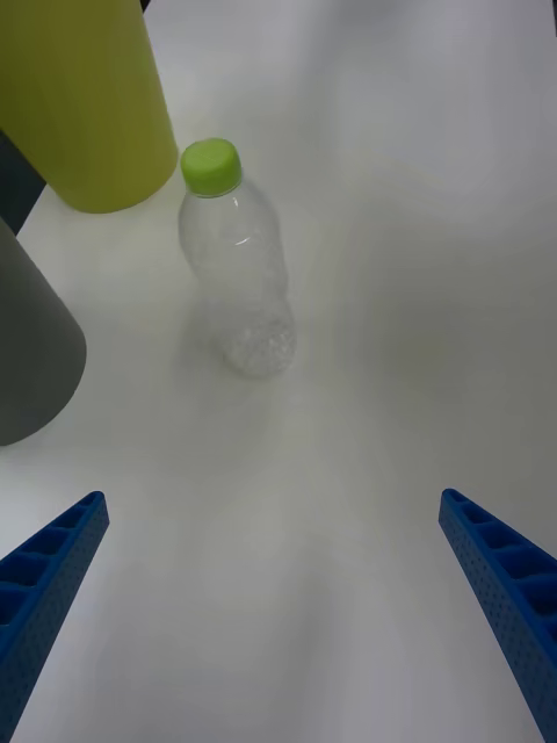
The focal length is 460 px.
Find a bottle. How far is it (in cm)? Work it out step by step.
Location: (239, 279)
Endpoints: (193, 271), (281, 244)
Size in pixels = sqrt((281 - 193)^2 + (271 - 244)^2) = 92 px
Real size ≈ 5.9 cm
Distance from the camera = focal length * real size / size in pixels = 460 * 5.9 / 92 = 29.5 cm
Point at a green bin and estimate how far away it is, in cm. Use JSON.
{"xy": [81, 106], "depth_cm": 41.4}
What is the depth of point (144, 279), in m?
0.477
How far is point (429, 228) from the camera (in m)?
0.463
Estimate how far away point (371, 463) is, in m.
0.363
